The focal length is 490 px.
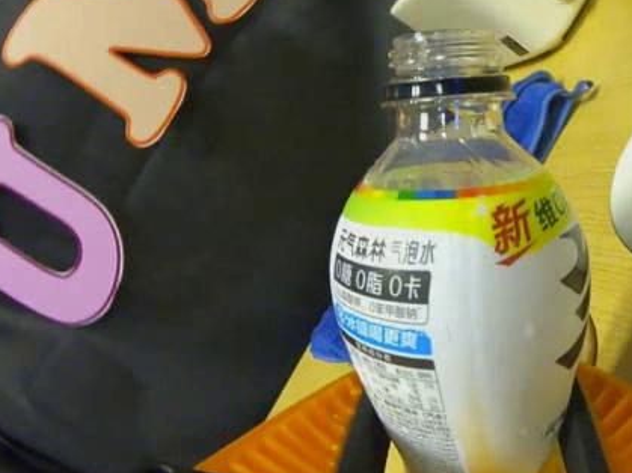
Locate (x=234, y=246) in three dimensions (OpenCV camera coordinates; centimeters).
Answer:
(-11.7, 1.8, 68.3)

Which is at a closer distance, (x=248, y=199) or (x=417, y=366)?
(x=417, y=366)

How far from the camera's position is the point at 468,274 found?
0.082m

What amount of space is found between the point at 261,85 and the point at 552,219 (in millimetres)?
634

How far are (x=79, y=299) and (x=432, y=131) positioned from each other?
2.301 ft

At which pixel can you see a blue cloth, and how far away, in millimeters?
(546,109), 334 millimeters

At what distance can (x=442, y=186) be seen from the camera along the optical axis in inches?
3.46

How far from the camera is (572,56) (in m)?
0.387

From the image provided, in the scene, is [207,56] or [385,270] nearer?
[385,270]

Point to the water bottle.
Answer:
(459, 327)

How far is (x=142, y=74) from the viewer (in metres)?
0.620

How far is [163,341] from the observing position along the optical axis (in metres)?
0.687

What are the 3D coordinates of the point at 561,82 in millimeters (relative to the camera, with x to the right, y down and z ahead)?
(223, -162, 381)

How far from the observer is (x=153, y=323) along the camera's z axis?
68.3cm

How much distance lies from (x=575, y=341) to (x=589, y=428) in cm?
2.6

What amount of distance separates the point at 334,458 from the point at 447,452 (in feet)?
0.083

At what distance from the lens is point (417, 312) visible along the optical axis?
0.284ft

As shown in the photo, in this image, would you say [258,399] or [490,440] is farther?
[258,399]

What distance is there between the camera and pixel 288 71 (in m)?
0.661
